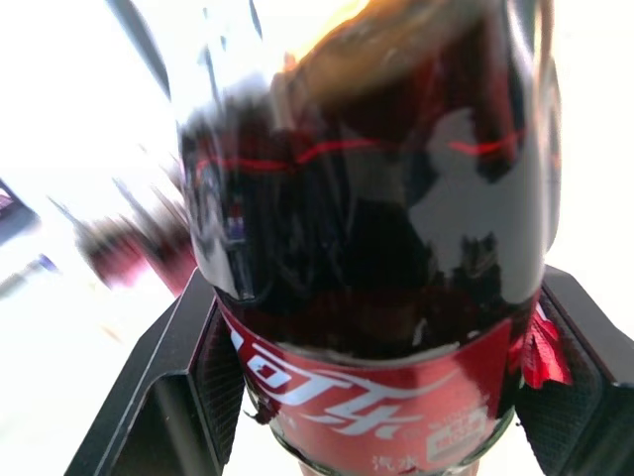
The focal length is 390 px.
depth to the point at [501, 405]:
0.065 m.
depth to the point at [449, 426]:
0.060 m.
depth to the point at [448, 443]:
0.062 m.
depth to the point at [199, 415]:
0.061 m.
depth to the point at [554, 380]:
0.063 m.
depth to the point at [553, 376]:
0.062 m.
